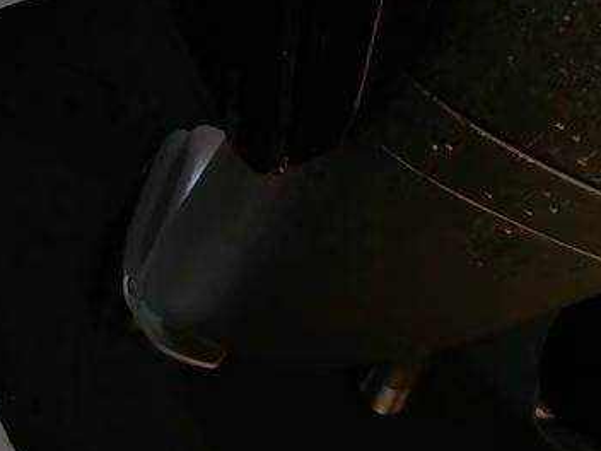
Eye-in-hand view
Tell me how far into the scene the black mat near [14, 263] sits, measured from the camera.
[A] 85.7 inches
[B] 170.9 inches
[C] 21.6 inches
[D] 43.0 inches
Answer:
[C] 21.6 inches
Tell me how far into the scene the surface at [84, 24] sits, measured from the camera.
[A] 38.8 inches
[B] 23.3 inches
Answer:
[B] 23.3 inches
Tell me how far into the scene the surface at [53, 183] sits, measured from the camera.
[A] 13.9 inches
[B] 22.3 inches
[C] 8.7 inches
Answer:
[B] 22.3 inches
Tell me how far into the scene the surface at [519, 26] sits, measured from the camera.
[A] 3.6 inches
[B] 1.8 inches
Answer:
[A] 3.6 inches
